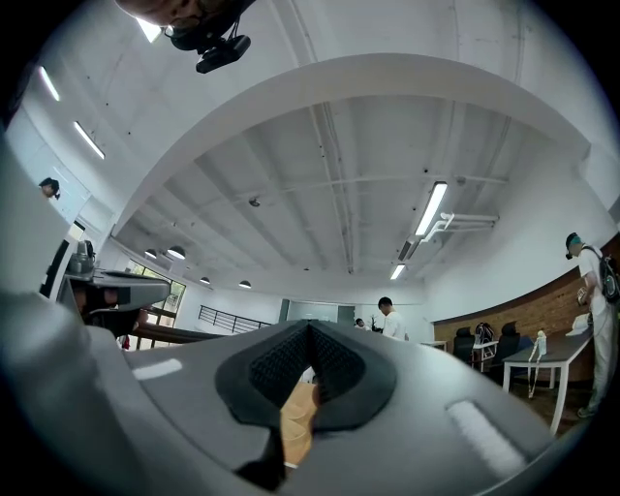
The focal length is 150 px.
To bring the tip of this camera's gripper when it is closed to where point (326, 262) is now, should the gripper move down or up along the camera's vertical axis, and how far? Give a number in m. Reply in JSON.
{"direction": "down", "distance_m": 0.475}

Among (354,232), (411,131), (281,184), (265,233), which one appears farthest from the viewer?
(265,233)

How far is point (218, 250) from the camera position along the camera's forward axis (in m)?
5.08

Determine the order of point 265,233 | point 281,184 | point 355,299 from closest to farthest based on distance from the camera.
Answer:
1. point 281,184
2. point 265,233
3. point 355,299

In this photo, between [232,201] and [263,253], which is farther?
[263,253]

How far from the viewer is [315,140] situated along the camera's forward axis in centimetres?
174.5

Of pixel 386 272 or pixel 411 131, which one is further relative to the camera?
pixel 386 272

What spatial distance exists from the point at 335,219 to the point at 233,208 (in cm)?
236.0

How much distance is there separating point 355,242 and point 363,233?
12.13 inches

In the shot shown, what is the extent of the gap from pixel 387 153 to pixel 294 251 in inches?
147.44

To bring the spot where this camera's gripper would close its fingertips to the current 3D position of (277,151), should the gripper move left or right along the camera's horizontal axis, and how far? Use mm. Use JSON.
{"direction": "left", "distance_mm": 502}

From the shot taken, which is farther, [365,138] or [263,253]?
[263,253]

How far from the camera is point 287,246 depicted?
14.797 ft

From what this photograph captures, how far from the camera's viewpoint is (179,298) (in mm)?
4972

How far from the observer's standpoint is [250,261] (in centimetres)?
554.8

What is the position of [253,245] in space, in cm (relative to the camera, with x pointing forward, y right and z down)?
(469.5, -194.1, -5.7)

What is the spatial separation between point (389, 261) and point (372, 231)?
168.7 centimetres

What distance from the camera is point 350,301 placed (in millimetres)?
4903

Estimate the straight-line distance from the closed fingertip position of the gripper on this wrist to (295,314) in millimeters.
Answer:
6306

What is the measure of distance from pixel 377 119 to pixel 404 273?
453.1 cm

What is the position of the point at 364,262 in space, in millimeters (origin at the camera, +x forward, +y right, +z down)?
(4525, 1719, 476)

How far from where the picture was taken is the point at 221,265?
6106 millimetres

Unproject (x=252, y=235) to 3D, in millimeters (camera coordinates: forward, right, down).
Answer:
(4128, -1740, -337)

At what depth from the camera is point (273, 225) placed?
3.61 m

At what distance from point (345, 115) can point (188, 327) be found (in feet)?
27.50

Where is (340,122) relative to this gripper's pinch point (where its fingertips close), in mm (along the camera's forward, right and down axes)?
(1311, 357, -1549)

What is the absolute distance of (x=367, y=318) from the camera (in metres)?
4.58
